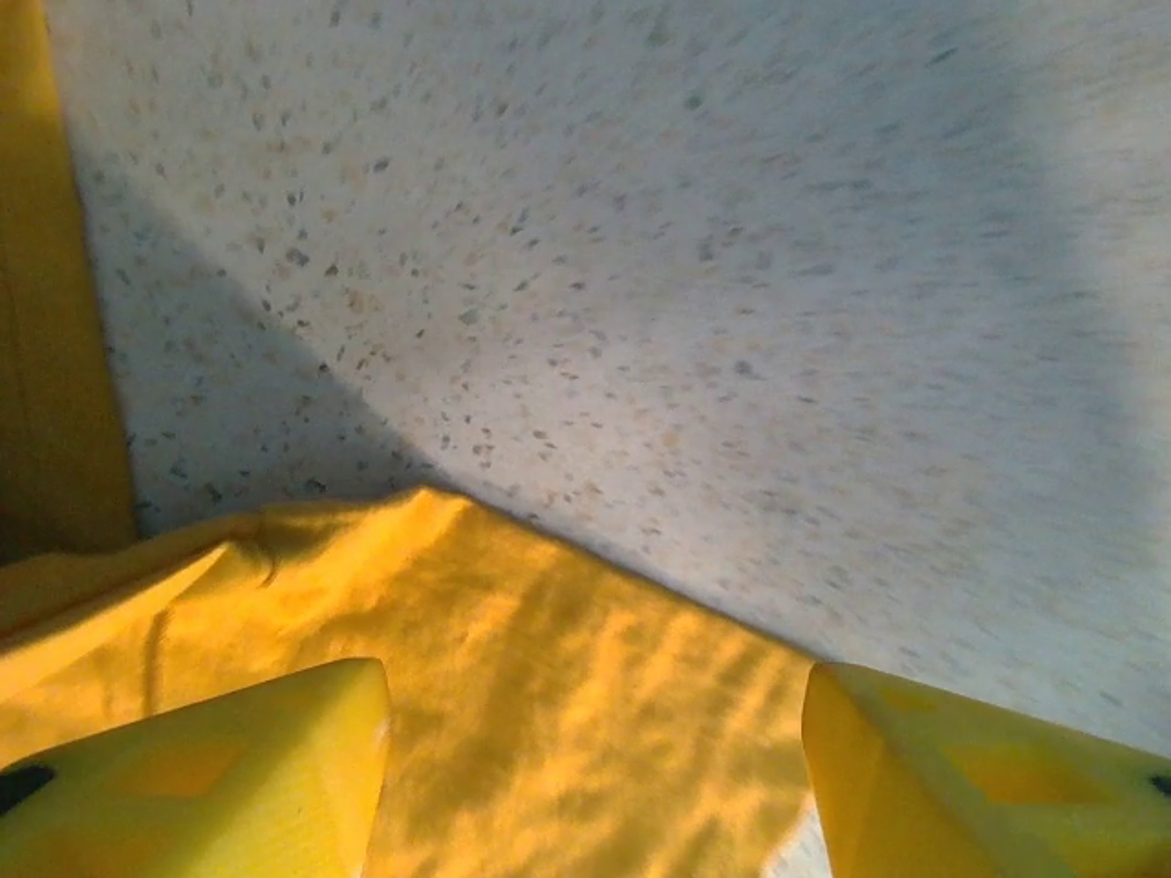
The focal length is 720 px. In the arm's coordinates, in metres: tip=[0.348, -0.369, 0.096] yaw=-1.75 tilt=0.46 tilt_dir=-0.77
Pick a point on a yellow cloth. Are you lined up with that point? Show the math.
Yellow cloth: at (595, 727)
Going straight down, the gripper lands at: (505, 547)
Error right in the image ≈ 0.023 m
Error up in the image ≈ -0.050 m
Image right, in the arm's axes = (cos(yaw), sin(yaw)) = (cos(-1.75), sin(-1.75)) = (-0.178, -0.984)
Image up, in the arm's axes = (-sin(yaw), cos(yaw)) = (0.984, -0.178)
Move = error right × image right + error up × image up = 0.023 × (-0.178, -0.984) + (-0.050) × (0.984, -0.178) = (-0.053, -0.014) m
Goal = tip + move = (0.348, -0.369) + (-0.053, -0.014) = (0.295, -0.383) m
Length of the move = √((-0.053)² + (-0.014)²) = 0.055 m
Lined up (within 0.02 m)? 0.055 ≥ 0.02, so no
